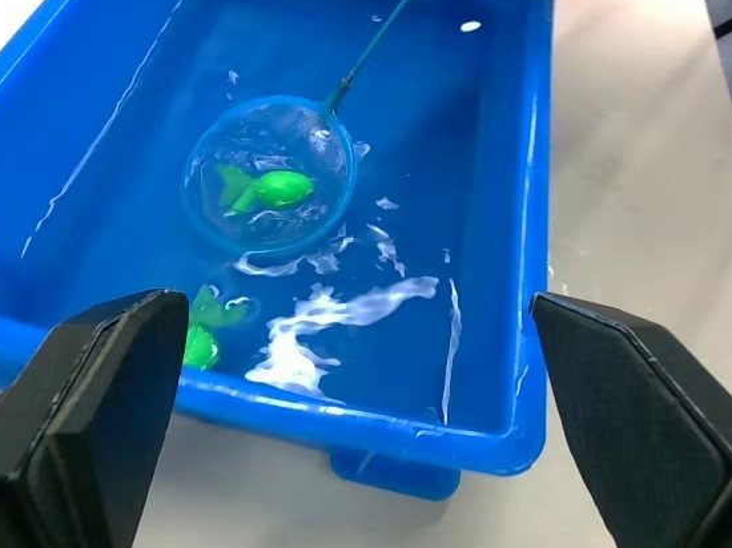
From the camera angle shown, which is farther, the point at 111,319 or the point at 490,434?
the point at 490,434

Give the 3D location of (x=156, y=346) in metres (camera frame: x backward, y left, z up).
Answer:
(-0.079, 0.032, -0.011)

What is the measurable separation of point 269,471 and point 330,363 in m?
0.042

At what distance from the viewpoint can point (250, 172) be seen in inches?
8.31

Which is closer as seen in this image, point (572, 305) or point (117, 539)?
point (117, 539)

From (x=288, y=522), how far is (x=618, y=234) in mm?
190

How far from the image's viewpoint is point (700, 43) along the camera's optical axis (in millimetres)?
333

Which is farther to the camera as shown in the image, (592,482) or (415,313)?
(415,313)

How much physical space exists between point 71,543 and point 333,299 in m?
0.141

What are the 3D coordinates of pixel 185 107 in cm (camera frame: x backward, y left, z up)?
(-23.5, 8.2, 7.6)

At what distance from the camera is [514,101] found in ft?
0.662

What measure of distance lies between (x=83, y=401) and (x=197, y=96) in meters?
0.209

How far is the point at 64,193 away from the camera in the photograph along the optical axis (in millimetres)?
198

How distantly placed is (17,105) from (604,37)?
315 mm

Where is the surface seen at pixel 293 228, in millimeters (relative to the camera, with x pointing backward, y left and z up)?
(-204, 29, 18)

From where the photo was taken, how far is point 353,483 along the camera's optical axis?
17.5cm

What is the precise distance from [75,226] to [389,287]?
12.5 centimetres

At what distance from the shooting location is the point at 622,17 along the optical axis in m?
0.335

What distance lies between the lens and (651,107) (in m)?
0.297

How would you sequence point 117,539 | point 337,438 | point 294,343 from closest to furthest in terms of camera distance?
point 117,539 < point 337,438 < point 294,343

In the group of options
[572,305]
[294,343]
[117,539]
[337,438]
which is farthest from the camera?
[294,343]

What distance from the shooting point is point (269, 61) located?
253 mm

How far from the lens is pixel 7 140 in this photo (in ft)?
0.559
